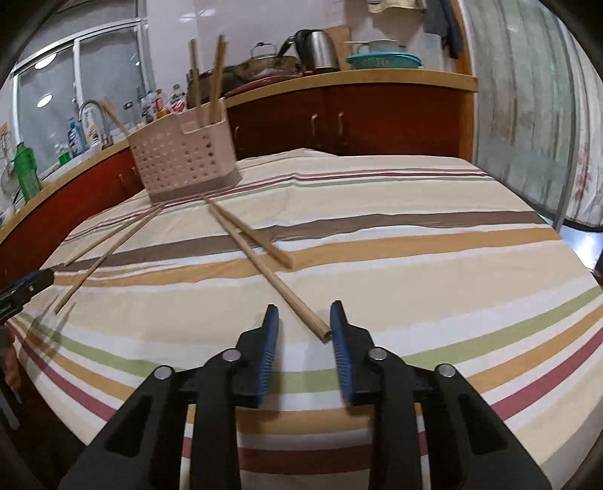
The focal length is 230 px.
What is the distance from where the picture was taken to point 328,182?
0.288 meters

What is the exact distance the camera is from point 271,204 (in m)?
0.253

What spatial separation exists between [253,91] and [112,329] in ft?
2.549

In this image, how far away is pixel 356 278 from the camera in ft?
0.488

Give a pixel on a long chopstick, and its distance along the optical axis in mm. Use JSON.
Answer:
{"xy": [263, 266], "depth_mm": 169}

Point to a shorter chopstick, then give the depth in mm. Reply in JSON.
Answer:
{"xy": [253, 233], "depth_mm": 202}

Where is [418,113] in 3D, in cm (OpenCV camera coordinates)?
(28.2, -34.5, 43.9)

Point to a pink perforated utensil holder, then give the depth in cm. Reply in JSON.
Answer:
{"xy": [185, 158], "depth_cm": 29.6}

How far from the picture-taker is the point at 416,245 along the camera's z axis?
0.165 m

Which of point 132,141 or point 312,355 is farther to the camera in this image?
point 132,141

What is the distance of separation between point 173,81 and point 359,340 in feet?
6.139

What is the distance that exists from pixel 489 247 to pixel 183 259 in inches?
10.85

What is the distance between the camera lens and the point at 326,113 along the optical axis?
1.858 feet

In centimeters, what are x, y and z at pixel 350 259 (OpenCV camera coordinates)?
(3.4, 0.4, 16.4)

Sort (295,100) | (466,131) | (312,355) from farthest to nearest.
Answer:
(295,100), (466,131), (312,355)

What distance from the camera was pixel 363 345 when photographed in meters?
0.089

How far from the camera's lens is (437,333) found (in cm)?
10.7

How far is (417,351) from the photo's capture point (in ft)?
0.332

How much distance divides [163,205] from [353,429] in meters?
0.407

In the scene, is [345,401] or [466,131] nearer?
[345,401]
